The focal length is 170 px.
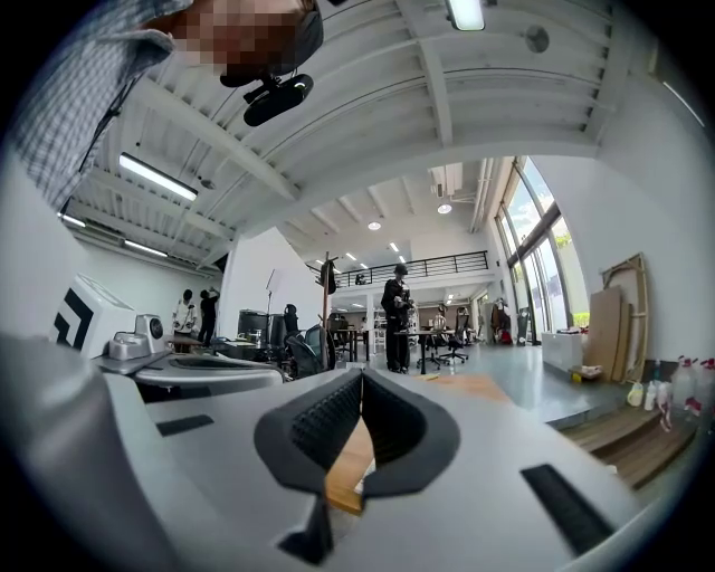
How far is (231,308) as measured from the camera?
257.5 centimetres

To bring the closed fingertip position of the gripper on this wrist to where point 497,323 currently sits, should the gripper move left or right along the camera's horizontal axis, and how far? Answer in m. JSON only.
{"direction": "right", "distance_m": 3.921}

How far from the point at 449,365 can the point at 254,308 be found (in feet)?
12.67

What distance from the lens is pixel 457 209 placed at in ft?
16.95

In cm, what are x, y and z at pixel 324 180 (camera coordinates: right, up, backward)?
(-45.8, 130.3, -184.9)

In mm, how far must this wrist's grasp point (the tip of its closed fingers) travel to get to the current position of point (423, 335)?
2109

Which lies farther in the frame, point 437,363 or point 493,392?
point 437,363

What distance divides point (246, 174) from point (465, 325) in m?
4.35

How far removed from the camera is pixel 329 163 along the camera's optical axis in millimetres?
1729

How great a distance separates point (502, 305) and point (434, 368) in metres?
3.26

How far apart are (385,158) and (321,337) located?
1.84 m

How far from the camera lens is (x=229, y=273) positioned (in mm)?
2644

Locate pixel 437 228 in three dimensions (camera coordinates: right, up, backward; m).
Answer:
(2.604, 1.995, -5.361)

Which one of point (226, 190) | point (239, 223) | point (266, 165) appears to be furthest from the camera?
point (239, 223)

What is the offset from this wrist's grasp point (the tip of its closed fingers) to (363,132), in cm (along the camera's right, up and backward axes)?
(2.5, 161.2, -124.8)

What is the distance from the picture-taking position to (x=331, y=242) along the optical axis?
546.1 centimetres

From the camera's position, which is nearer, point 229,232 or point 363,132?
point 363,132

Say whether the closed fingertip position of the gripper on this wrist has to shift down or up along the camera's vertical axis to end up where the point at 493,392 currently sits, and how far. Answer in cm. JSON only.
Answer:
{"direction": "down", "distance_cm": 43.3}

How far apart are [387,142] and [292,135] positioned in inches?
39.10

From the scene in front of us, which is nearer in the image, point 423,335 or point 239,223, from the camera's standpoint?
point 423,335

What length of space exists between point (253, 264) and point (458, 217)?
6.28 meters

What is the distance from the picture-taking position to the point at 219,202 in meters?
2.05

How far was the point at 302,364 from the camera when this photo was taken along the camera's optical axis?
3.669 feet

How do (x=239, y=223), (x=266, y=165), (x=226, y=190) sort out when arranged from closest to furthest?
(x=266, y=165) → (x=226, y=190) → (x=239, y=223)

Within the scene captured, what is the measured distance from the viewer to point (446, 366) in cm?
263.6

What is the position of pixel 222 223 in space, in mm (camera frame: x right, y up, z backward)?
(-2660, 1194, -2581)

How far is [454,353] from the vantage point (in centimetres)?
297.3
